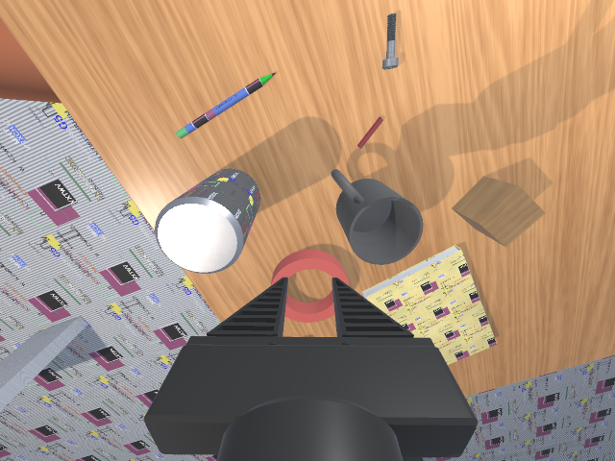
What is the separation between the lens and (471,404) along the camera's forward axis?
1.589 metres

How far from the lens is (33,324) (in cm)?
112.8

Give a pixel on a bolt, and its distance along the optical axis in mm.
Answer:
[390,44], 232 mm

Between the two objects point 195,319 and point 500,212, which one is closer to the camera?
point 500,212

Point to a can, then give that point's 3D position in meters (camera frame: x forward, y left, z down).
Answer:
[209, 222], at (0.178, 0.072, -0.006)

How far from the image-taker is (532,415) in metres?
1.682

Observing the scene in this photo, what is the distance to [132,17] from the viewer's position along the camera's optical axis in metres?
0.222

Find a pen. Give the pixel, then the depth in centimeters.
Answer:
(223, 106), 24.8 centimeters

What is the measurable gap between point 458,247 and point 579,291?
9.78 inches

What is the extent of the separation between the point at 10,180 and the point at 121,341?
81.5 centimetres

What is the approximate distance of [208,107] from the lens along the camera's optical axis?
25.5 cm

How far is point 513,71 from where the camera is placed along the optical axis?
0.257m

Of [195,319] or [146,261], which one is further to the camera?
[195,319]

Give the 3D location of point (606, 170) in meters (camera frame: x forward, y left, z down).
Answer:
(0.308, -0.380, -0.076)

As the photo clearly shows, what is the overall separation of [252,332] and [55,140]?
1.140 m

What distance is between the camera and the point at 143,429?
1.504 metres

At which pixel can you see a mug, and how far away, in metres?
[379,223], 0.317 metres

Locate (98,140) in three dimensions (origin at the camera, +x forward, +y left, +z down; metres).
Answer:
(0.262, 0.226, -0.097)

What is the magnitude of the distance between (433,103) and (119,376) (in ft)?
5.912

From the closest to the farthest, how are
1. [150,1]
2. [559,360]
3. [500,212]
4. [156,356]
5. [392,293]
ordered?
[150,1] → [500,212] → [392,293] → [559,360] → [156,356]

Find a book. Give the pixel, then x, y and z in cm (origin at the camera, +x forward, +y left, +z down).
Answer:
(437, 304), at (36.7, -19.7, 11.3)

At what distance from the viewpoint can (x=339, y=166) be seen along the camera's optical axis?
0.944 ft

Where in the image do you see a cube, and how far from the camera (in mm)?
(498, 209), 265 mm
